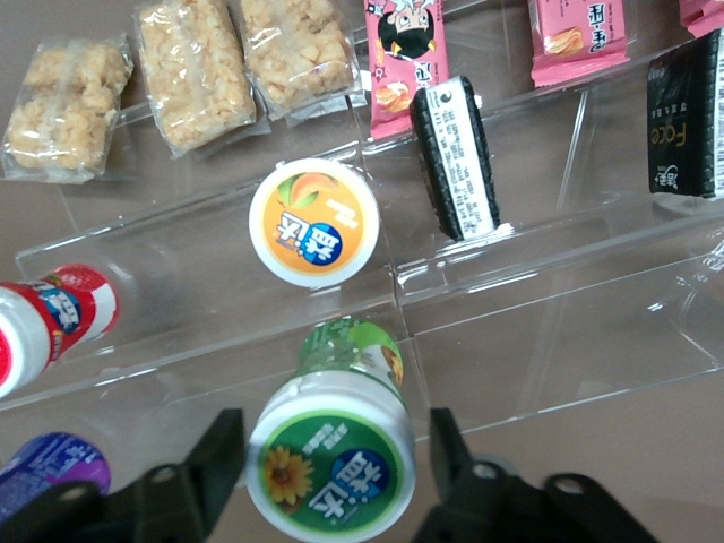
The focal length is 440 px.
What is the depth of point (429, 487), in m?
0.394
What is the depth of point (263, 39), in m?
0.290
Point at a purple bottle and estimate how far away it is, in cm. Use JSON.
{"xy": [51, 470], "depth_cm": 20.5}
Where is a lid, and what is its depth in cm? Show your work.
Pixel: (333, 438)
Edge pixels: (249, 446), (413, 490)
Size in pixels = sqrt((413 - 249)^2 + (490 - 446)^2) = 170 px
Physical size: about 5.3 cm
Distance from the camera = focal length * physical size / size in pixels = 440 * 5.3 / 170 = 13.7 cm
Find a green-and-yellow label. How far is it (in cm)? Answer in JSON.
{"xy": [330, 462], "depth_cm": 13.3}
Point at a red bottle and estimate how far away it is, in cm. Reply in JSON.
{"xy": [57, 322], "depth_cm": 22.2}
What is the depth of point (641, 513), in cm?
39.1
